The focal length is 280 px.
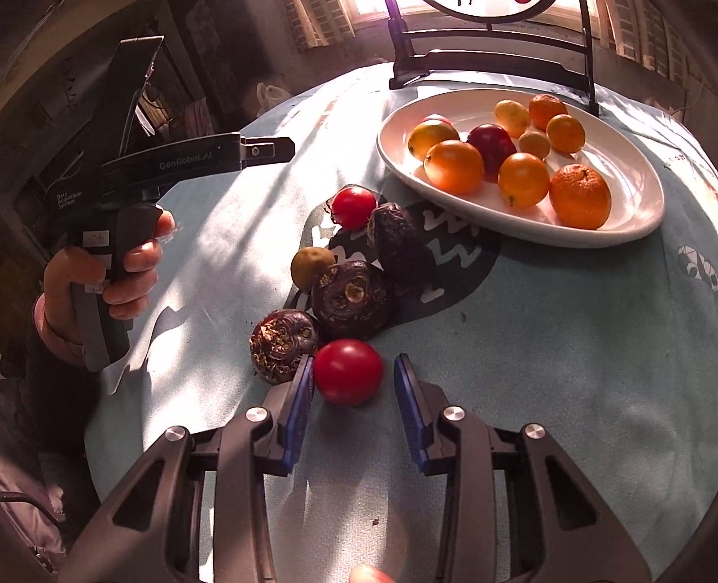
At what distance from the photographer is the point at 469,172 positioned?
0.497 feet

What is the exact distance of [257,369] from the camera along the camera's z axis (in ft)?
0.434

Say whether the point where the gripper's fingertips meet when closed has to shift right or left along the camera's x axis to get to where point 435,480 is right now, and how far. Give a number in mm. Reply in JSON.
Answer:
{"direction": "right", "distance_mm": 33}

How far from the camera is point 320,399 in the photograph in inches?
5.13

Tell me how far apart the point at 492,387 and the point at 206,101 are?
2.185 metres

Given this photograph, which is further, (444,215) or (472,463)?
(444,215)

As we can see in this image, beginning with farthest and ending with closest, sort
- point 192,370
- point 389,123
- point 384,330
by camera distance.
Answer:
point 389,123 > point 192,370 > point 384,330

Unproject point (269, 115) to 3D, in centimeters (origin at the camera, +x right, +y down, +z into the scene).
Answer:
(-16.8, -34.9, 44.3)

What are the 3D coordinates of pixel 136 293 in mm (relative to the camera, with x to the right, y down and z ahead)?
(-146, 1, 142)

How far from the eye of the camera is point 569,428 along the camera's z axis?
8.3 centimetres

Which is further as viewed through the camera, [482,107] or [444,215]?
[482,107]

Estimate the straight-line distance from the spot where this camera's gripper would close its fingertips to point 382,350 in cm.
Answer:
1.7

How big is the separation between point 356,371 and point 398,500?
0.061 meters

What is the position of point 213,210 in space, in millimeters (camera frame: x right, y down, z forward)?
(-170, -99, 291)

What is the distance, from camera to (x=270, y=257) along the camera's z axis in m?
0.206

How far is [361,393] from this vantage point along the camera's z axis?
0.370 feet

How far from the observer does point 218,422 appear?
13.6 cm

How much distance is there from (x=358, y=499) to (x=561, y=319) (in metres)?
0.130

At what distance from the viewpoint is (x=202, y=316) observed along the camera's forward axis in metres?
0.192

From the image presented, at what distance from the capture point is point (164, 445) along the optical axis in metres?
0.056

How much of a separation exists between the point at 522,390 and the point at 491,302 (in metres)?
0.050

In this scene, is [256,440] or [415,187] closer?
[256,440]

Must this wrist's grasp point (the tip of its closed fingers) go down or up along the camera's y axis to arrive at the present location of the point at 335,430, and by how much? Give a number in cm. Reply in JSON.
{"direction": "down", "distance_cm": 2.9}

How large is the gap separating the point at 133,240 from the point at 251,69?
1700mm

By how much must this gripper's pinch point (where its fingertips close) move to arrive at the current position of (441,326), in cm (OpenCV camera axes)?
(4.3, -1.9, 0.7)

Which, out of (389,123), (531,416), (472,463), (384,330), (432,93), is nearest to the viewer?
(472,463)

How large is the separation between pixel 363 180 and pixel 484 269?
0.136m
